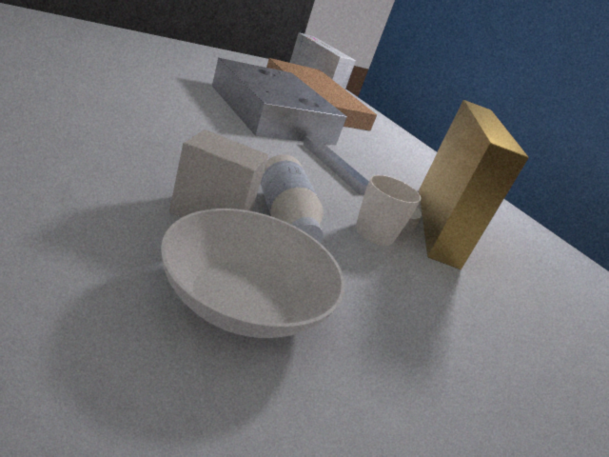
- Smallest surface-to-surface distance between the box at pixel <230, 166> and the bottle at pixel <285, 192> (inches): 0.5
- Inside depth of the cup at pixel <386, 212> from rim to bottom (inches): 2.3
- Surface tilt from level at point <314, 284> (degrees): 48
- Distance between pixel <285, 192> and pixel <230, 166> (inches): 2.7
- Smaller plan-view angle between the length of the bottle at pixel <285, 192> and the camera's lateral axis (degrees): 76
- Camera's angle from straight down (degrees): 61
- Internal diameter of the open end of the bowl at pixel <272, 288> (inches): 5.2
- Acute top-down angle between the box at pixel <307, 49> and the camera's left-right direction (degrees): 56
